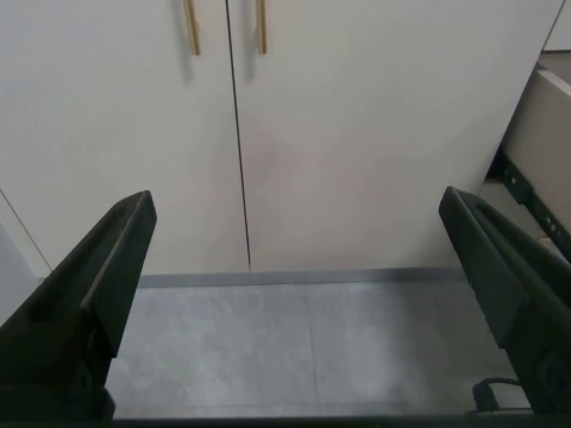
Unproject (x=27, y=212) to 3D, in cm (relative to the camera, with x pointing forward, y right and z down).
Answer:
(64.2, -44.4, -0.3)

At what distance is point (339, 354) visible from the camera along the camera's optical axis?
0.79 meters

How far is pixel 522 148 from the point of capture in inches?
23.57

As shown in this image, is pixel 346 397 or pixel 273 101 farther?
pixel 346 397

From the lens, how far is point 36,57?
0.48 meters

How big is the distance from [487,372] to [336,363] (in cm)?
29.6

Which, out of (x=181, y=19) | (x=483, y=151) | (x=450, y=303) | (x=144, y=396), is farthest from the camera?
(x=450, y=303)

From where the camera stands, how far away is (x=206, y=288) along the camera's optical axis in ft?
2.95

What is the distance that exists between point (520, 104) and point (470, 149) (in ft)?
0.31

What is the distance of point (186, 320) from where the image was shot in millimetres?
838

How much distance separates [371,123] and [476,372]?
0.54 metres

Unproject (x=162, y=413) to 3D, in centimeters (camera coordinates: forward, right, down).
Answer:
(69.5, -22.8, 36.9)

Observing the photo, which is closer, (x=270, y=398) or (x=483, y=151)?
(x=483, y=151)

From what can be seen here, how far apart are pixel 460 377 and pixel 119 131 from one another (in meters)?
0.76

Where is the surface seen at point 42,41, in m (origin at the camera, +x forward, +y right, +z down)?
(0.464, -0.302, -0.215)

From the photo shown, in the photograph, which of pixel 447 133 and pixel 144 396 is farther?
pixel 144 396

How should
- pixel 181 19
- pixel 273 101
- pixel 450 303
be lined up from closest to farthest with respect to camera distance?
pixel 181 19, pixel 273 101, pixel 450 303

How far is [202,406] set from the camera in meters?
0.71

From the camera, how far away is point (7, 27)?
17.74 inches

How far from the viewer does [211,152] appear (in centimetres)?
59.5

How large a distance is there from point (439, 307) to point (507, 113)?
0.46 meters

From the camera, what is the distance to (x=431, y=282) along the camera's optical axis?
36.10 inches

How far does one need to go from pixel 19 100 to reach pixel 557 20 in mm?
715
